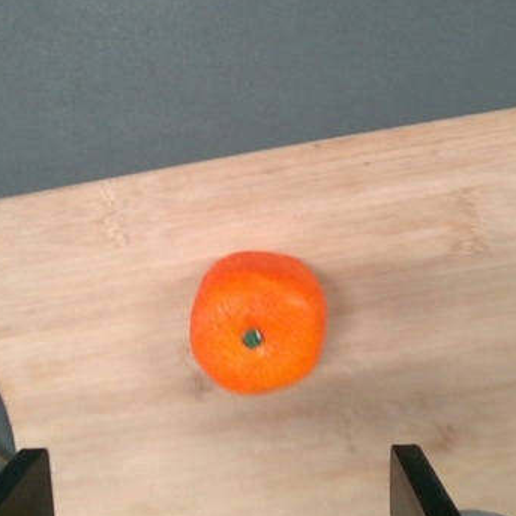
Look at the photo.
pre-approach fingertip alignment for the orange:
1.0 cm to the right, then 3.1 cm up
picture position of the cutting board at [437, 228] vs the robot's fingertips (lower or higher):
higher
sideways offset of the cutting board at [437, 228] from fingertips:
10.3 cm to the right
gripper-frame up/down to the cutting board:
6.8 cm up
